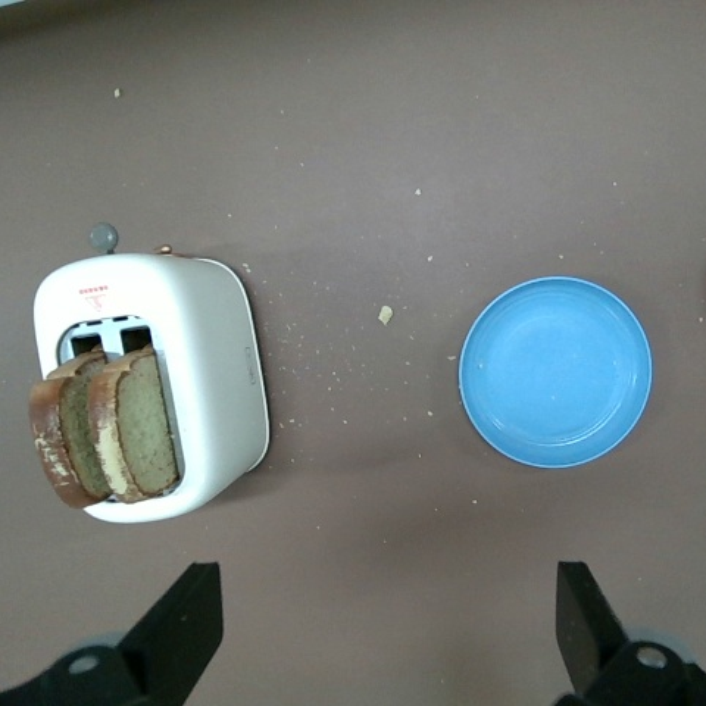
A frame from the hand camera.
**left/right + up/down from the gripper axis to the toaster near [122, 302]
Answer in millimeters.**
left by 231, up by 82

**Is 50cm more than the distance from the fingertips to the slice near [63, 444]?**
Yes

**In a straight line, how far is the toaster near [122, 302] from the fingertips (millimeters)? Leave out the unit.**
382

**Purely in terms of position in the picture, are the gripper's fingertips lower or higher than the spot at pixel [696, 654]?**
Higher

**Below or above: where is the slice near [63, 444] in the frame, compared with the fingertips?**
Above

